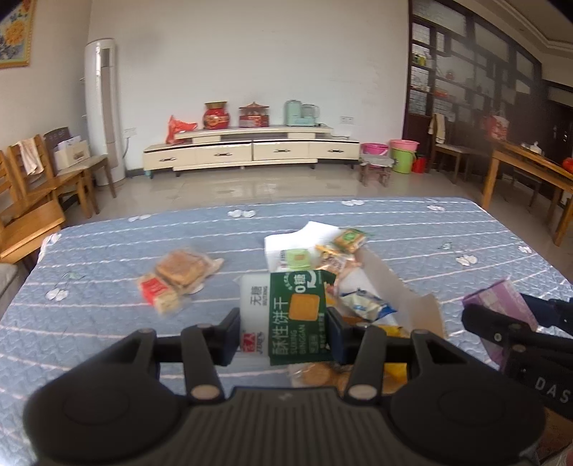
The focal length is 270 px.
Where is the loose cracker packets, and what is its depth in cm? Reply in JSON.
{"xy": [179, 277], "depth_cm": 38.5}
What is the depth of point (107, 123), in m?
1.993
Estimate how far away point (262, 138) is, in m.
2.448
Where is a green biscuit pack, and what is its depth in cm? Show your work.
Location: (297, 315)
Edges: (287, 364), (288, 271)
Size in the image = sqrt((288 - 287)^2 + (364 - 271)^2) = 93 px
Actual size: about 4.6 cm
Distance from the camera = focal length * actual size / size in the image = 270 * 4.6 / 93 = 13.4 cm
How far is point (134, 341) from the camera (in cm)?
7.5
